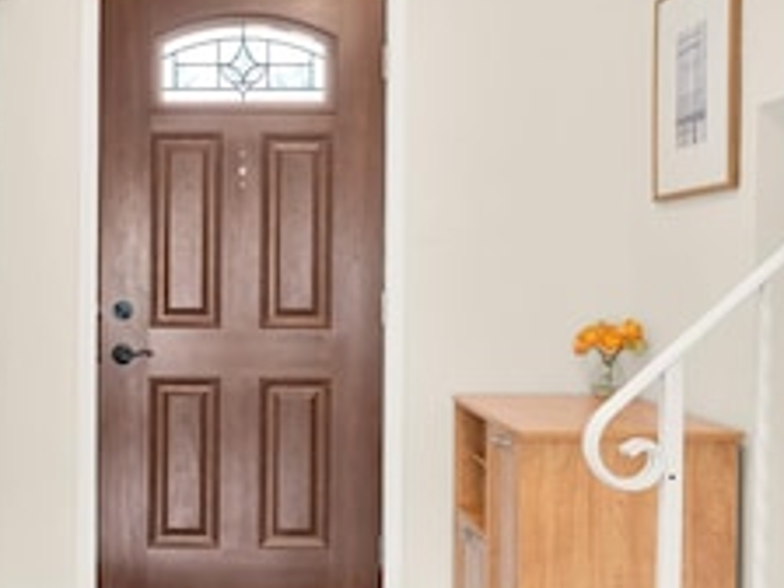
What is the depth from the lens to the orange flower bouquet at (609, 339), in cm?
340.2
